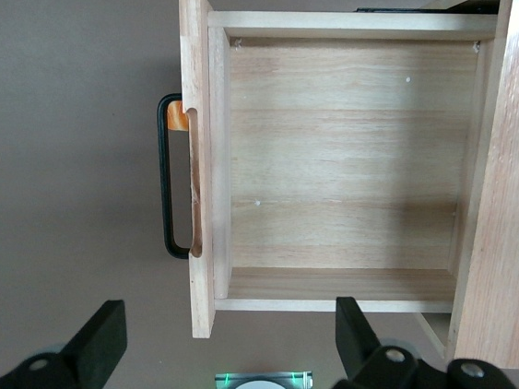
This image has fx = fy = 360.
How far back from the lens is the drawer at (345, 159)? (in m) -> 0.397 m.
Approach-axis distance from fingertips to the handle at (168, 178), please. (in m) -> 0.196 m.
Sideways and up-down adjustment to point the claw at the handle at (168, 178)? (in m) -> Left by 0.073 m, up by 0.015 m.
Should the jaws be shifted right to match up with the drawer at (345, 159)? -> Yes.
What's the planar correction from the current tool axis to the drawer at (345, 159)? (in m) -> Right by 0.113 m, up by 0.029 m.
